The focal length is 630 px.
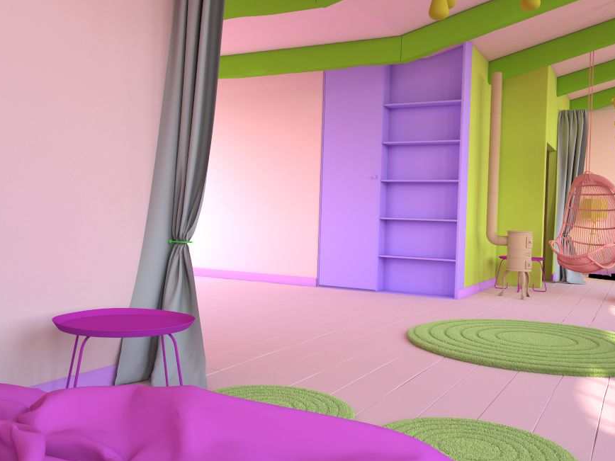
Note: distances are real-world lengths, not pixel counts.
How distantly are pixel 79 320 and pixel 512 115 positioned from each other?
309 inches

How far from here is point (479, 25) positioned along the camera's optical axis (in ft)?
21.2

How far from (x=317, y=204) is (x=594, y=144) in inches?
249

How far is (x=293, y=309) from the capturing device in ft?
20.3

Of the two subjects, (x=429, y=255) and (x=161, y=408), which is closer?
(x=161, y=408)

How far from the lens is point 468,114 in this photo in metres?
7.56

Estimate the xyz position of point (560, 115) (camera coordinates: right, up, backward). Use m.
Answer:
(4.11, 1.88, -10.23)

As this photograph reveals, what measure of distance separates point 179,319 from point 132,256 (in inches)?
25.2

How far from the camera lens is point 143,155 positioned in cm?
342

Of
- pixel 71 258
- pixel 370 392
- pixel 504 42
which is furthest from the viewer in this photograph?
pixel 504 42

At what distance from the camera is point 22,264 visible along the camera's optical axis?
2.78 m

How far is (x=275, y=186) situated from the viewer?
8.55 m

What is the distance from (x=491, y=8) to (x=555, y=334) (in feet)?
11.1

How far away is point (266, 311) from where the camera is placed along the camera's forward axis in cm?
598

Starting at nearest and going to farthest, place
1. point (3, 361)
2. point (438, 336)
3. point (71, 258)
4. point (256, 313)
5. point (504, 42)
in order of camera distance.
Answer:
1. point (3, 361)
2. point (71, 258)
3. point (438, 336)
4. point (256, 313)
5. point (504, 42)

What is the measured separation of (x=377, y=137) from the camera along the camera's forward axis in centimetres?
783

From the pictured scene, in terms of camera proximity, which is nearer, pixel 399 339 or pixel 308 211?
pixel 399 339

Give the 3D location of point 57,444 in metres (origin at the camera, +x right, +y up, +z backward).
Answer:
(-0.58, -0.50, -1.46)

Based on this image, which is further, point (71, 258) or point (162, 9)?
point (162, 9)

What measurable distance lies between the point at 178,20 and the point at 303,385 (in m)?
2.16

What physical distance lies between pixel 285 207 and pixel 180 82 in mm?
5011

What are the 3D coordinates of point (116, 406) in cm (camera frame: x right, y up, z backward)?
(-48, -44, -157)

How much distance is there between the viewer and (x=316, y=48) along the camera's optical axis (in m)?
7.34
